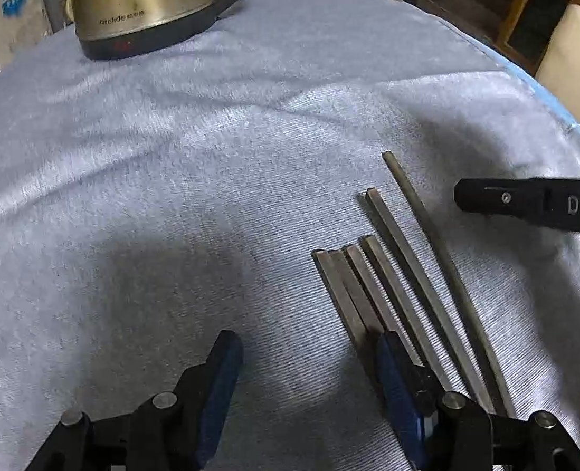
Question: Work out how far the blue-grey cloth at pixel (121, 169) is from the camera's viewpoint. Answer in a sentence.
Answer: Relative to the camera, the blue-grey cloth at pixel (121, 169) sits at a depth of 17.0 centimeters.

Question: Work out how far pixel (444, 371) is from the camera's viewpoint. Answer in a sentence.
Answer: Relative to the camera, pixel (444, 371) sits at a depth of 12.3 centimeters.

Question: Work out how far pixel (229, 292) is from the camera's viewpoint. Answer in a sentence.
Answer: Relative to the camera, pixel (229, 292) sits at a depth of 13.8 centimeters.

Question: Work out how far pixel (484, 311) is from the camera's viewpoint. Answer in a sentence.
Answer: Relative to the camera, pixel (484, 311) sits at a depth of 13.9 centimeters.

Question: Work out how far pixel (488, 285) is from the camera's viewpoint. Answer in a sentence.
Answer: Relative to the camera, pixel (488, 285) sits at a depth of 14.7 centimeters.

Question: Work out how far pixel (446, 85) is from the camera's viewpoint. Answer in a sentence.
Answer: Relative to the camera, pixel (446, 85) sits at a depth of 24.7 centimeters.

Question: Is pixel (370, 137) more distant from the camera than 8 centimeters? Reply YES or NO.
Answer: YES

